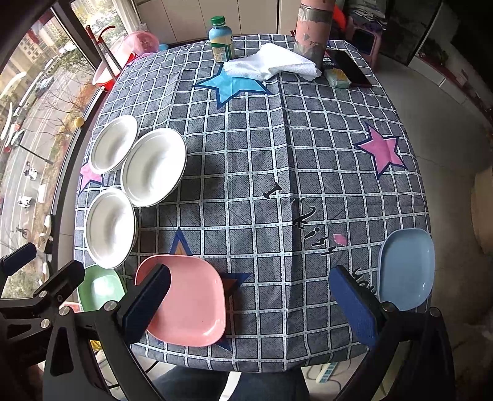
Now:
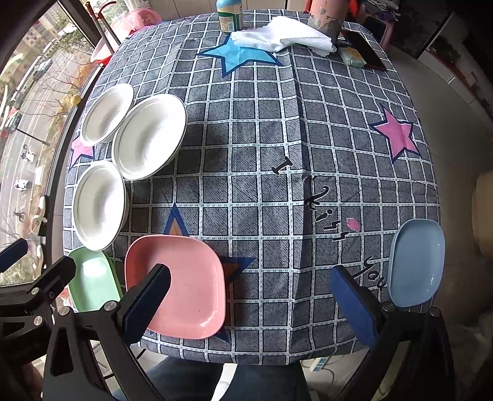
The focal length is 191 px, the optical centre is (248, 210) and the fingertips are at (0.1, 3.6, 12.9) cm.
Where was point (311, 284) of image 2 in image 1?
[303, 295]
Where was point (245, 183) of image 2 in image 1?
[240, 208]
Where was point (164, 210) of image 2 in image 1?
[169, 233]
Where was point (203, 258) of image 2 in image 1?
[204, 274]
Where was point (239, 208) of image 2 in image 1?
[235, 230]
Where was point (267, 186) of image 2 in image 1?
[259, 210]
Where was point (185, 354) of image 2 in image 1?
[189, 362]
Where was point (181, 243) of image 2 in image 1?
[184, 261]
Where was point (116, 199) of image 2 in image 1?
[125, 223]
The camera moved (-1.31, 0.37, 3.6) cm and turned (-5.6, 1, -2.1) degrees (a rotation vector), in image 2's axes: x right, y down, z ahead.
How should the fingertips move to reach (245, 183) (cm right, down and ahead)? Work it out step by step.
Match in image 1: (240, 208)
Lens distortion: small
Without the rotation = (240, 208) rotated by (5.6, -1, 2.1) degrees = (237, 189)
Parallax in x = 237 - 245 = -8 px, too small to triangulate
Estimated depth ~ 26.5 cm
Right of the camera = (x - centre x) * depth / focal length = (245 - 248) * 26.5 / 191 = -0.4 cm
Down from the camera = (y - centre y) * depth / focal length = (183 - 210) * 26.5 / 191 = -3.7 cm
From the fingertips = (right, down, depth) - fingertips = (-0.4, -3.7, 26.5) - (0.1, 3.6, 12.9) = (-0.5, -7.3, 13.6) cm
Between the fingers? no
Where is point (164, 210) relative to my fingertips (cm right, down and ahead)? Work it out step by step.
Match in image 1: (169, 233)
Lens distortion: small
Without the rotation = (169, 233) rotated by (5.6, -1, 2.1) degrees = (165, 211)
Parallax in x = 165 - 164 = 1 px, too small to triangulate
Estimated depth ~ 26.5 cm
Right of the camera ~ -12.6 cm
Down from the camera ~ 0.0 cm
From the fingertips = (right, down, depth) - fingertips = (-12.6, 0.0, 26.5) - (0.1, 3.6, 12.9) = (-12.7, -3.6, 13.6) cm
Between the fingers? no
